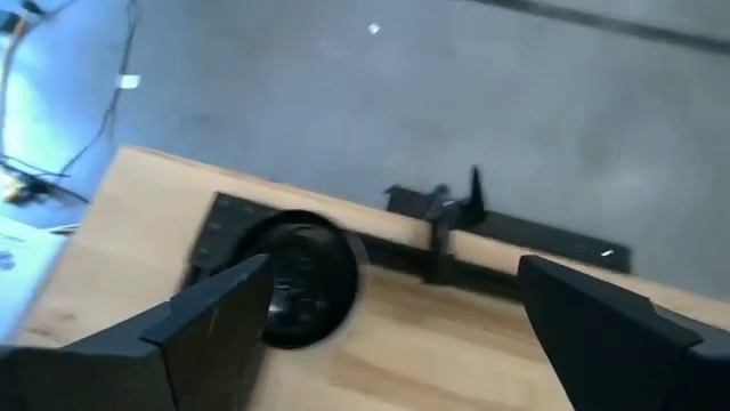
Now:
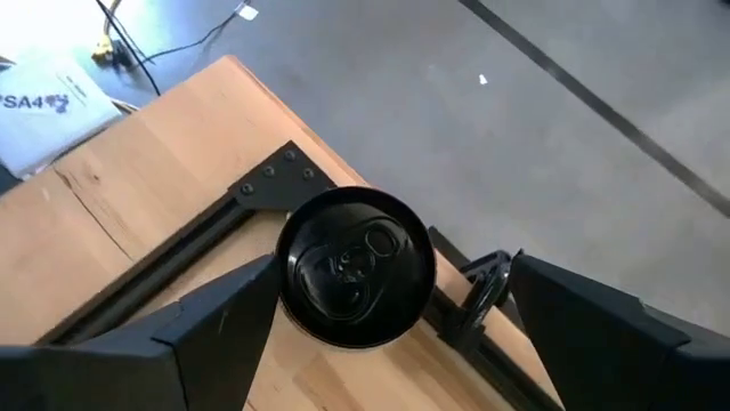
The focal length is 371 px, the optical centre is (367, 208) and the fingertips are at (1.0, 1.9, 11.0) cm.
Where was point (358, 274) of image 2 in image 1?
[299, 283]
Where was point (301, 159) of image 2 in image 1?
[235, 202]
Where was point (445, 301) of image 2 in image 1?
[413, 252]
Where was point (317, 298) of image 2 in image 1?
[283, 318]
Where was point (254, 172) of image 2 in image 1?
[203, 236]
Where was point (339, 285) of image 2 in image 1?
[291, 297]
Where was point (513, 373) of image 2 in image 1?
[499, 278]
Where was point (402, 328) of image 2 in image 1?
[350, 300]
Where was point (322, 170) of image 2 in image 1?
[257, 202]
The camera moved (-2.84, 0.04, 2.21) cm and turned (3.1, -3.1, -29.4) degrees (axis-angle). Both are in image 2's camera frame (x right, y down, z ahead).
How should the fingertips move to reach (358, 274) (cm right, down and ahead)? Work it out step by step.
Same point in image 1: (299, 283)
Lens distortion: small
Without the rotation = (299, 283) rotated by (-3.1, 3.1, 29.4) degrees = (285, 264)
Shift in x = 285 − 358 = -73 px
Pixels from centre = 285 − 367 = -82 px
Depth = (focal length × move right − pixels from centre × move ahead) ÷ shift = (371 × (-2.84) − (-82) × 2.21) ÷ (-73) = (-1053.64 − (-181.22)) ÷ (-73) = -872.42 ÷ (-73) = 12.0 cm
Right of the camera = (x − centre x) × depth ÷ focal length = (358 − 367) × 12.0 ÷ 371 = -0.3 cm
Down from the camera = (y − centre y) × depth ÷ focal length = (274 − 208) × 12.0 ÷ 371 = 2.1 cm
Offset = (right, down, depth) − fingertips = (-0.3, 2.1, 12.0) − (1.0, 1.9, 11.0) = (-1.3, 0.2, 1.0) cm
Between the fingers? maybe
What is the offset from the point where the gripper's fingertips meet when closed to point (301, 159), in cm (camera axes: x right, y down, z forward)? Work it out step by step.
Same point in image 1: (235, 202)
Lens distortion: small
Without the rotation = (235, 202) rotated by (-3.1, 3.1, 29.4) degrees = (271, 163)
Shift in x = 271 − 301 = -30 px
Pixels from centre = 271 − 367 = -96 px
Depth = (focal length × move right − pixels from centre × move ahead) ÷ shift = (371 × (-2.84) − (-96) × 2.21) ÷ (-30) = (-1053.64 − (-212.16)) ÷ (-30) = -841.48 ÷ (-30) = 28.0 cm
Right of the camera = (x − centre x) × depth ÷ focal length = (301 − 367) × 28.0 ÷ 371 = -5.0 cm
Down from the camera = (y − centre y) × depth ÷ focal length = (159 − 208) × 28.0 ÷ 371 = -3.7 cm
Offset = (right, down, depth) − fingertips = (-5.0, -3.7, 28.0) − (1.0, 1.9, 11.0) = (-6.0, -5.6, 17.0) cm
Between the fingers? no
